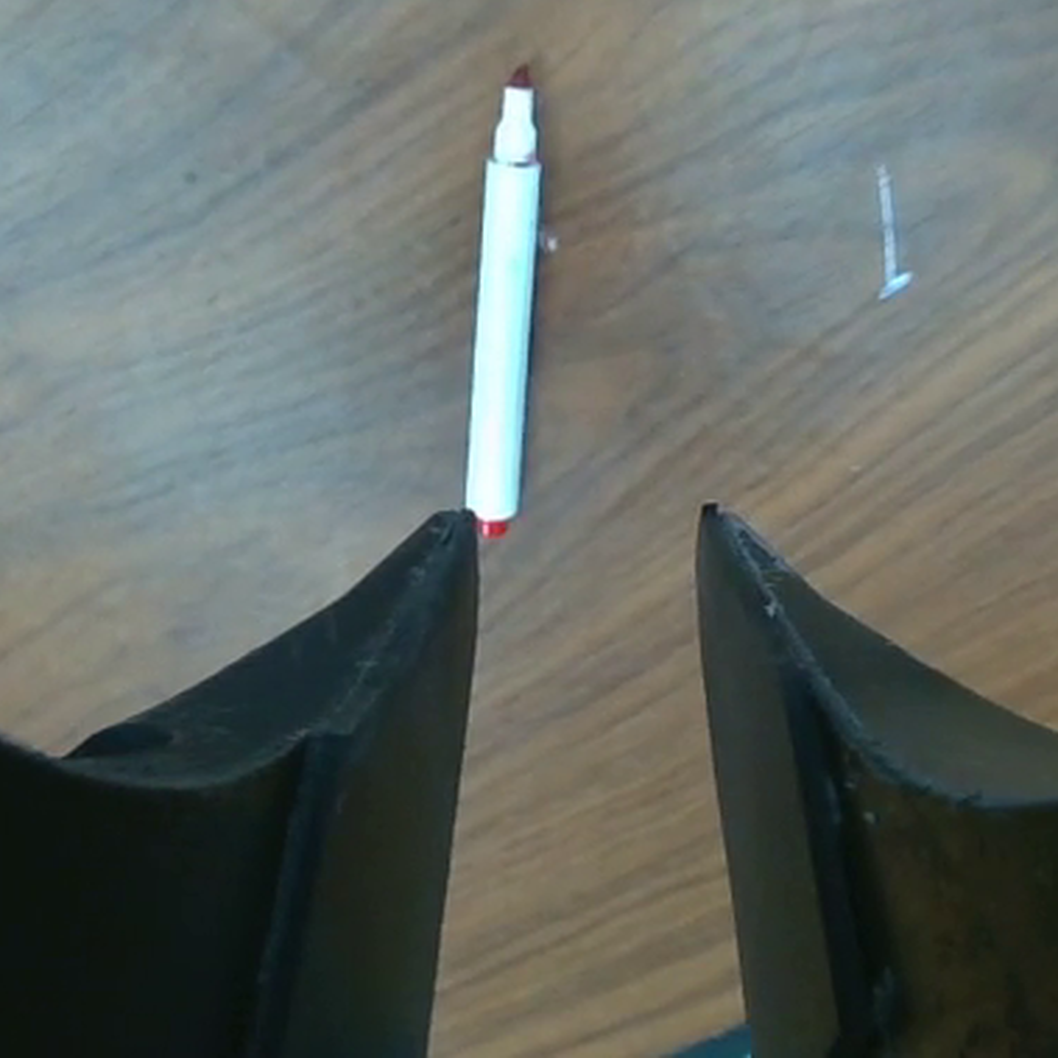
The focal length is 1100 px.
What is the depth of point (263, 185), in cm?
19.3
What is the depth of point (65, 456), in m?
0.211
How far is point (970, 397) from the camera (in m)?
0.216
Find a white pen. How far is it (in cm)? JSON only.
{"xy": [512, 171], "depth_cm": 19.0}
